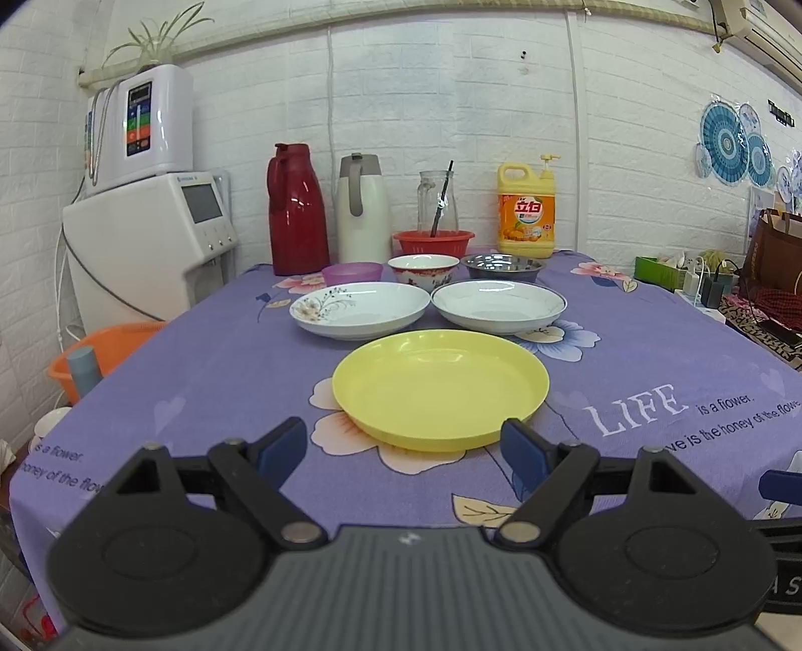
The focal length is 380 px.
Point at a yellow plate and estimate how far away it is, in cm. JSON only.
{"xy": [442, 388], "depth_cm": 32.2}
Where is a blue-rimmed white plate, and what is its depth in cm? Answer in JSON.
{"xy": [498, 305], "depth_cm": 50.7}
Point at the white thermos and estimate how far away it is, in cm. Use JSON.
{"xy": [361, 208], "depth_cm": 74.5}
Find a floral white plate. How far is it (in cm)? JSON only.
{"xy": [359, 310], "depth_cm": 51.9}
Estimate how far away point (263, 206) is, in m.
0.897
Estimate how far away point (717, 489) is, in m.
0.170
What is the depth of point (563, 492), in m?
0.073
